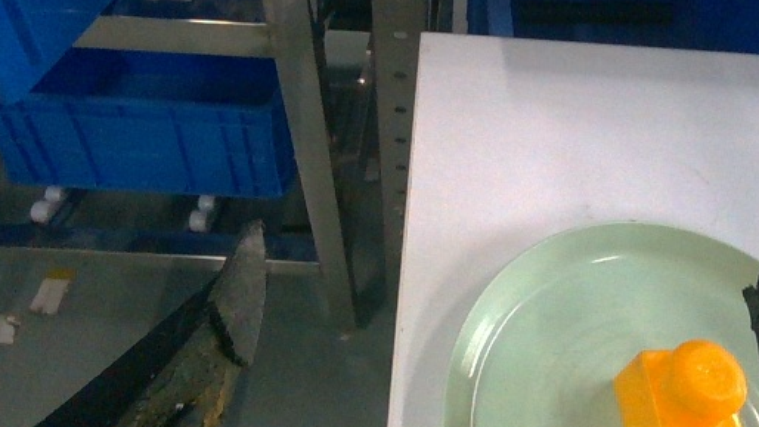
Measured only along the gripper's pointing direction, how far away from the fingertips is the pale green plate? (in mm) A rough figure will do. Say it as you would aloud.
One hundred twenty-nine millimetres.
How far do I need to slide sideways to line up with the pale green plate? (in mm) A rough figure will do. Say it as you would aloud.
Right: fifty-nine millimetres.
